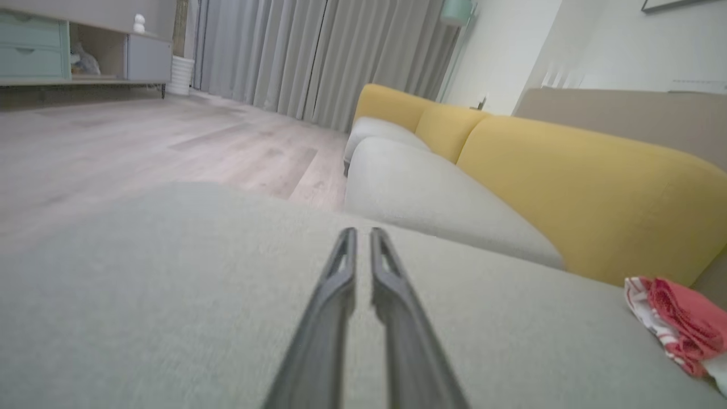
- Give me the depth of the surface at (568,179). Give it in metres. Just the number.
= 0.85
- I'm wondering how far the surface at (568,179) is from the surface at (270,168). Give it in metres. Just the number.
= 1.45
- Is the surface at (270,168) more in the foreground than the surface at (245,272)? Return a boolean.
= false
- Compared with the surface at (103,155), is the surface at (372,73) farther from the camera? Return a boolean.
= true
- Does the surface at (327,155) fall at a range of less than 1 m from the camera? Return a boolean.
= false
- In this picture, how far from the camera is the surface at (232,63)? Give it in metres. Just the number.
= 3.33
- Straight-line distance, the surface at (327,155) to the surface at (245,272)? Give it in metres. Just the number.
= 2.14
